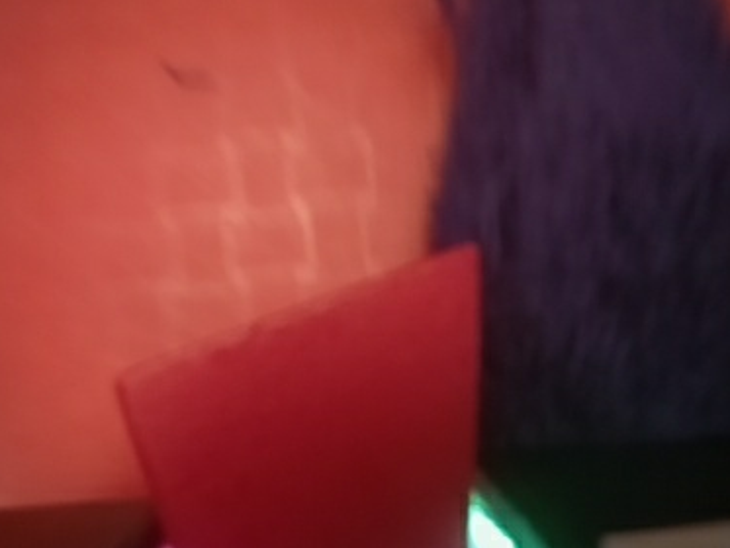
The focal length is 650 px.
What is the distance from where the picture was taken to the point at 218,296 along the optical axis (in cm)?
8.2

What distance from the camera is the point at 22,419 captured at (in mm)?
79

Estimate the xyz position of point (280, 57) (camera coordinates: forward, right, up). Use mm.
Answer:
(86, -11, 29)

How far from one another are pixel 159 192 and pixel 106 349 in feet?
0.070

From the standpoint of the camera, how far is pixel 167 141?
84mm

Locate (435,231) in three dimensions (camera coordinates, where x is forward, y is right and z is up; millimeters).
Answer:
(83, 9, 5)

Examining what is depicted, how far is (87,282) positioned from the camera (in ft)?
0.268

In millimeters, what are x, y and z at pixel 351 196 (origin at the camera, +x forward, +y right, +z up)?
(84, -2, 10)

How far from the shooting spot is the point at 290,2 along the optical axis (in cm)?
8.7

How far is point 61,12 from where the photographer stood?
0.087 metres

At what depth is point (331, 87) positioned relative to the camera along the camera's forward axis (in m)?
0.086

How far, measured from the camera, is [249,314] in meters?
0.081

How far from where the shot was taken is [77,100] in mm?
85

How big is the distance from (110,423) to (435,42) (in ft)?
0.214

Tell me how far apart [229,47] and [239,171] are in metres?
0.017

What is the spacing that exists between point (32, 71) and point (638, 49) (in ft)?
0.267

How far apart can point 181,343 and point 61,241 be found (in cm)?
2.1
